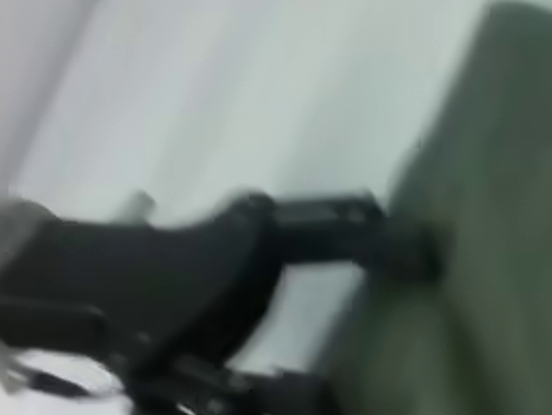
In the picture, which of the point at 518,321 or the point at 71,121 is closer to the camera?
the point at 518,321

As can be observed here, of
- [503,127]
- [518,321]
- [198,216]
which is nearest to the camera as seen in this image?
[518,321]

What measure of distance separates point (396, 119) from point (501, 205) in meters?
0.126

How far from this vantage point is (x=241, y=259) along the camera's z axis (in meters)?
0.456

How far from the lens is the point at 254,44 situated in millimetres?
715

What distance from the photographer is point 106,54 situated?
0.927 meters

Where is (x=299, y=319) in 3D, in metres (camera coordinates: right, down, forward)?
(0.010, 0.047, 0.553)

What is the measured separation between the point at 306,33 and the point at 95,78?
0.293 meters

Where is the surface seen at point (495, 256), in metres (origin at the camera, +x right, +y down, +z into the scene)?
(0.071, 0.016, 0.419)

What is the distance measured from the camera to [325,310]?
53.9cm

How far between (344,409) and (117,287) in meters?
0.096

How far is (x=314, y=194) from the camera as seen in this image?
58.3 centimetres

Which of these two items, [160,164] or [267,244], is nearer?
[267,244]

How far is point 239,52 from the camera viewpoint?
28.70 inches

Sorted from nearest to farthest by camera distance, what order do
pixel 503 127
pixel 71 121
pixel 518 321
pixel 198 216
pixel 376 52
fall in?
pixel 518 321 < pixel 503 127 < pixel 376 52 < pixel 198 216 < pixel 71 121

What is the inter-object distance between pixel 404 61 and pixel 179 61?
0.872 feet

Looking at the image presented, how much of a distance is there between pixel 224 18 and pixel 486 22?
0.286 metres

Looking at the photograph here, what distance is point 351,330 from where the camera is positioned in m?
0.455

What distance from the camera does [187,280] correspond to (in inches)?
17.97

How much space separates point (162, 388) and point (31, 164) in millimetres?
546

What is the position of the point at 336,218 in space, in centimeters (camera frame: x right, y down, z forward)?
(2.1, 0.4, 46.3)

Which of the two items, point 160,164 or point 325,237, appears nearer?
point 325,237

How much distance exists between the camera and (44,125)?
97.9 centimetres
